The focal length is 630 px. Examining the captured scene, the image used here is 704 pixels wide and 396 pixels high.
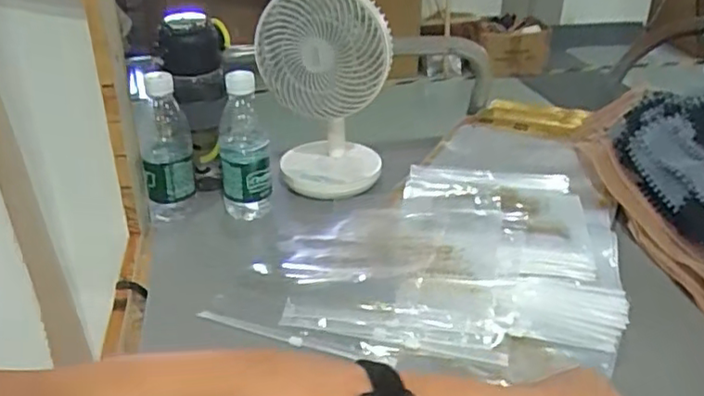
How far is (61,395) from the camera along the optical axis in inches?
11.39

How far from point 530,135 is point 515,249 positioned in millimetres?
323

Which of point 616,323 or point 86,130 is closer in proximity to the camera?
point 616,323

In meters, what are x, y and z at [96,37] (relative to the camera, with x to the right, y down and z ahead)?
(-0.260, -0.164, 0.629)

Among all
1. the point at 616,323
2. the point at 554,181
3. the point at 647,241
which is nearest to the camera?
the point at 616,323

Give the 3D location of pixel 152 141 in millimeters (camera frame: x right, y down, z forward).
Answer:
(-231, -66, 718)

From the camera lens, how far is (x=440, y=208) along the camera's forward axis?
2.318 ft

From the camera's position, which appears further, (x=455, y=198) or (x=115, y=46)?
(x=455, y=198)

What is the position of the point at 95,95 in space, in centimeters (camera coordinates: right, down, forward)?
(-27.0, -10.7, 65.0)

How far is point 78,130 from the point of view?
0.69 metres

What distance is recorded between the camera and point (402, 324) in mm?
581

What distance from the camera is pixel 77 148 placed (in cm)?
70.7

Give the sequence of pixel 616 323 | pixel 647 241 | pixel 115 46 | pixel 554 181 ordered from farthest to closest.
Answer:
pixel 554 181, pixel 647 241, pixel 115 46, pixel 616 323

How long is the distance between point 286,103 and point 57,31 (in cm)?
25.4

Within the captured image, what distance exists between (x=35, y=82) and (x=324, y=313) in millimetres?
414

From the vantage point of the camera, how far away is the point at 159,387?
30.7cm

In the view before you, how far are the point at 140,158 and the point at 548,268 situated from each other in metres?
0.45

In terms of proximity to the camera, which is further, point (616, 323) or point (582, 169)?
point (582, 169)

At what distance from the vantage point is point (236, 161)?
727 millimetres

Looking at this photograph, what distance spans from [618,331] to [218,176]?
0.51m

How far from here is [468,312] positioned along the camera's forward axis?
57.6cm

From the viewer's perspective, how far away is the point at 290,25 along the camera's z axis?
70.6 cm

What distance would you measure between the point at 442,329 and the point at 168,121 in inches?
15.59
